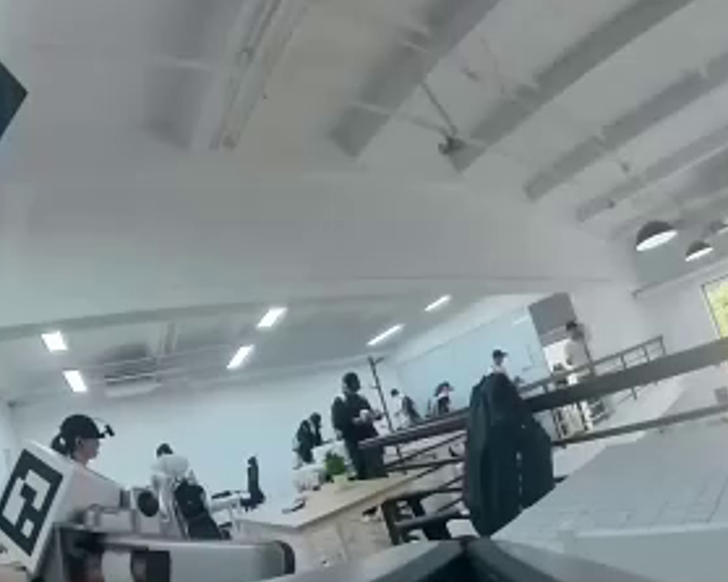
the chair located at column 705, row 562 distance from the spot at column 168, row 413 (m): 6.16
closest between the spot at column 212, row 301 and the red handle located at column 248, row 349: No red handle in this image.
